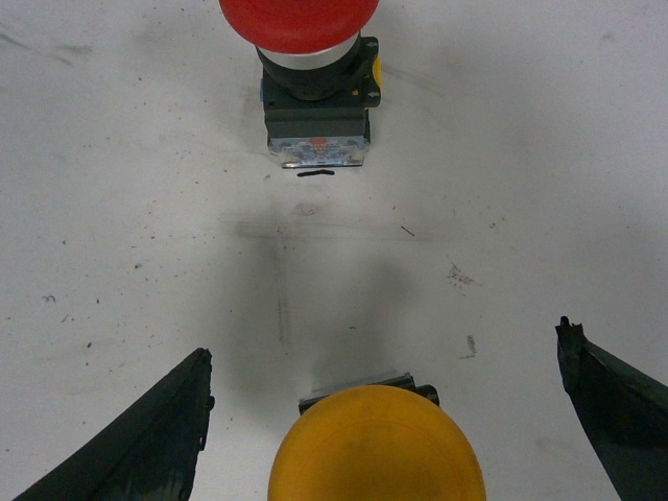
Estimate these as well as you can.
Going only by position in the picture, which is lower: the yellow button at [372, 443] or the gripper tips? In the picture, the yellow button at [372, 443] appears lower than the gripper tips.
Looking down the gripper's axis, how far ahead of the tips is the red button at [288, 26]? The axial distance from the jaws to the red button at [288, 26] is 31 mm.
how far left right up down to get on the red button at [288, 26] To aim the arm at the red button at [288, 26], jog it 18 mm to the left and 68 mm up.
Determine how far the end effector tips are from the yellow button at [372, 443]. From the fingertips, the distance to the yellow button at [372, 443] comes to 31 mm.
